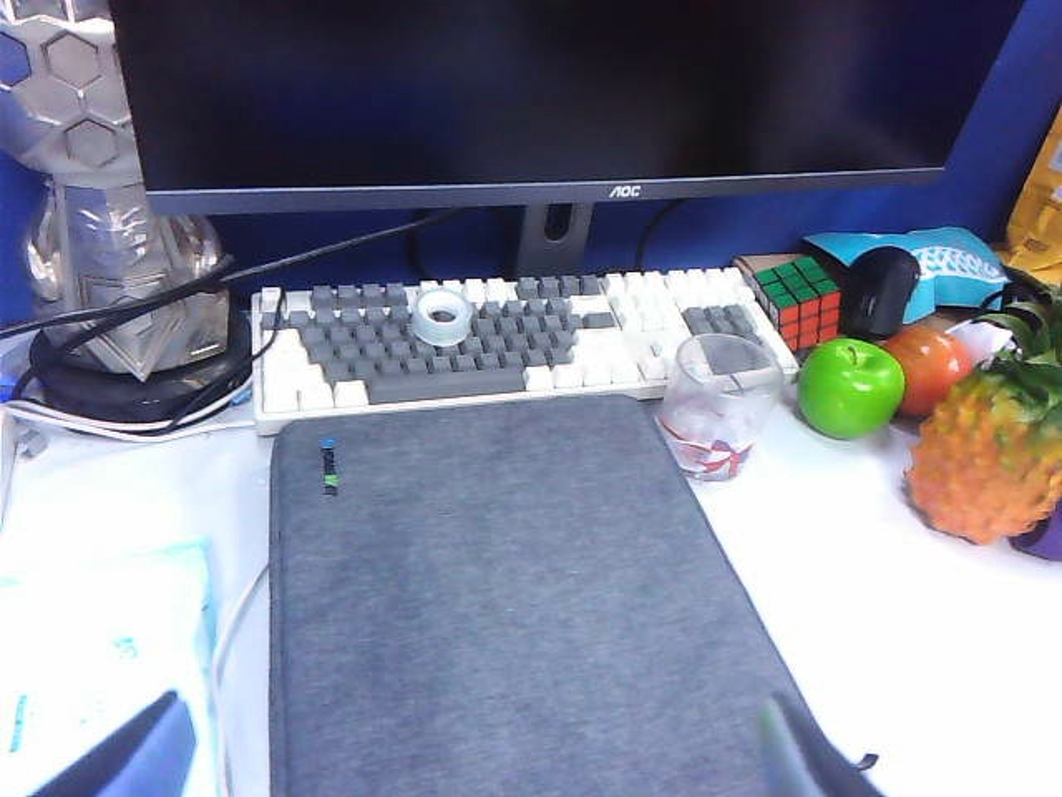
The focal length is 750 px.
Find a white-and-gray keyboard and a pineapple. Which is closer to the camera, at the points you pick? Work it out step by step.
White-and-gray keyboard: at (548, 336), depth ≈ 60.8 cm
Pineapple: at (986, 457), depth ≈ 51.5 cm
Compare the depths: 51.5 < 60.8
Closer to the camera: pineapple
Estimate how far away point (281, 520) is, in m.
0.458
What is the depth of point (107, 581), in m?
0.383
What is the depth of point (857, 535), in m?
0.550
